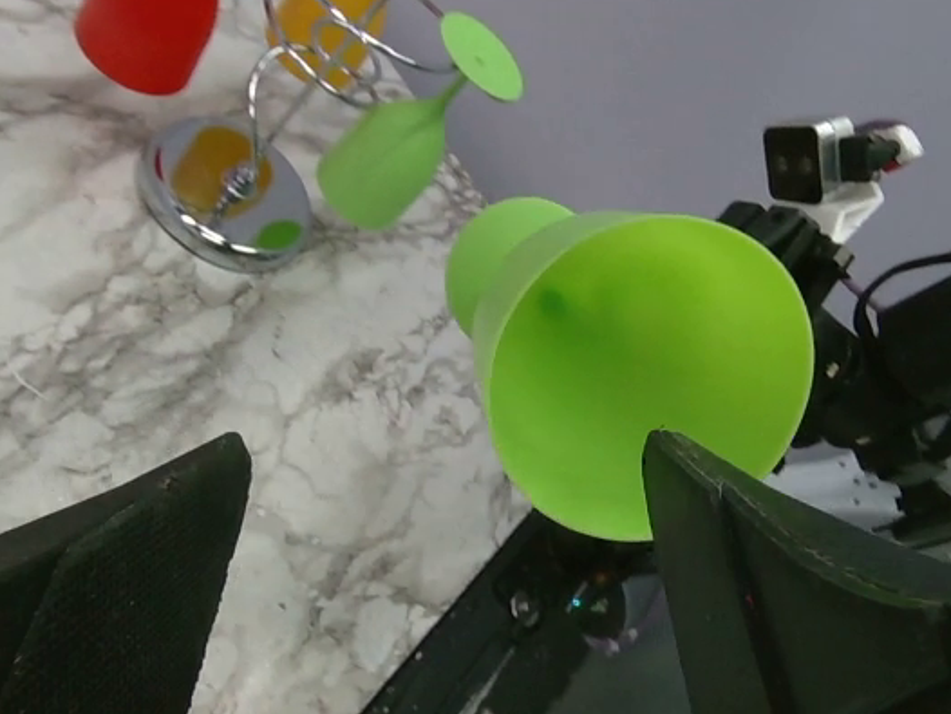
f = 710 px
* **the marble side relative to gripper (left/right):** left
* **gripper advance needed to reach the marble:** 22.3 cm
